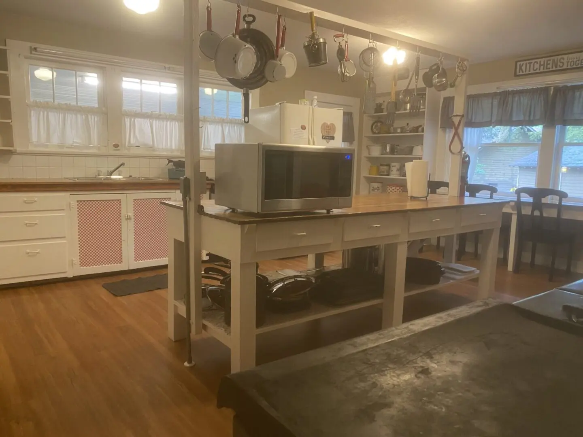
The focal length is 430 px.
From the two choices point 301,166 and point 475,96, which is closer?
point 301,166

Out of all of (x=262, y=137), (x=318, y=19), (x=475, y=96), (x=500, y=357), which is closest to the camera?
(x=500, y=357)

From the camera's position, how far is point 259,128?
4188mm

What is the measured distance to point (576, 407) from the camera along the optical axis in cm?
67

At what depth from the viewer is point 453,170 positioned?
3619mm

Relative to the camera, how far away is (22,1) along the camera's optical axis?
350cm

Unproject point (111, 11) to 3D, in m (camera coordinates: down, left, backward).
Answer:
(-1.78, 1.54, -3.66)

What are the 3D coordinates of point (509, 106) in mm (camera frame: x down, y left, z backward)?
(-1271, -2472, -4859)

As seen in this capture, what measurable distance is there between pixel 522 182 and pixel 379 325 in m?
3.23

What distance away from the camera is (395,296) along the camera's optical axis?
2545mm

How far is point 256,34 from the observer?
2.30m

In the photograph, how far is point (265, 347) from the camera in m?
2.53

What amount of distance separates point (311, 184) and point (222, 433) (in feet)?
3.77

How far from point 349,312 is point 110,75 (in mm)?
3307

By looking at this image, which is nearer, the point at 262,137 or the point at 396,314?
the point at 396,314

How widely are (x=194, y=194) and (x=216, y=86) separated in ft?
10.6

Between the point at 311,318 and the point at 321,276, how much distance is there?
42 cm

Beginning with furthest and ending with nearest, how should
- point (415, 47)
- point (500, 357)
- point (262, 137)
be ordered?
point (262, 137) → point (415, 47) → point (500, 357)

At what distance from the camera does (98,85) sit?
4309 millimetres

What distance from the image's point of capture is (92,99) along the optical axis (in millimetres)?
4301

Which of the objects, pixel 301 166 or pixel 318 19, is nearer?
pixel 301 166

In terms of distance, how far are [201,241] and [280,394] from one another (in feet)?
5.13

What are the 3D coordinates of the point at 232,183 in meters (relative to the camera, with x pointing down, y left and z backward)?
(-0.16, 0.28, -2.01)
